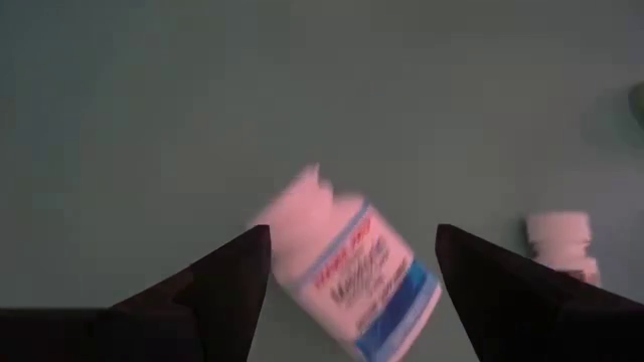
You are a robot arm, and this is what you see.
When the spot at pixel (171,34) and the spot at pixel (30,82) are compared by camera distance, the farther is the spot at pixel (171,34).
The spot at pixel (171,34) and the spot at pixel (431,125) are 16cm apart.
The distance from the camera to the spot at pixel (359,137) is 19cm.
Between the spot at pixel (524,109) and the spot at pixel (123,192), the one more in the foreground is the spot at pixel (123,192).
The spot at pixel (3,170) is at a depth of 13cm.
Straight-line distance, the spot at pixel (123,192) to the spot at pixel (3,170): 4cm.
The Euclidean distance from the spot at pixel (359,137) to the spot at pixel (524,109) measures 15cm.
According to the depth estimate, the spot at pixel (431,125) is 21cm from the camera.
